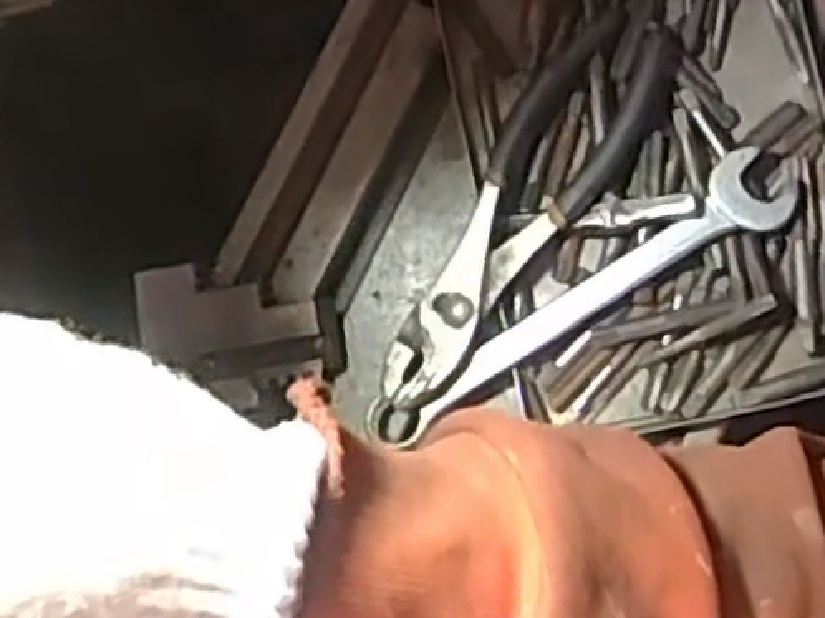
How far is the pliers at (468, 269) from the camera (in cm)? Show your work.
Opposite edges: (662, 27), (382, 403)
Real size parallel to the image plane ≈ 20.5 cm
Size in pixels = √((662 − 382)² + (403 − 27)²) = 469 px
Focal length ≈ 1140 px
Distance from the camera = focal length × real size ÷ size in pixels = 1140 × 20.5 ÷ 469 = 49.8 cm
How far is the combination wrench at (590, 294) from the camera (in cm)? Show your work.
Opposite edges: (409, 444), (750, 176)
Real size parallel to the image plane ≈ 18.6 cm
Size in pixels = √((750 − 409)² + (444 − 176)²) = 434 px
Distance from the camera = focal length × real size ÷ size in pixels = 1140 × 18.6 ÷ 434 = 48.9 cm
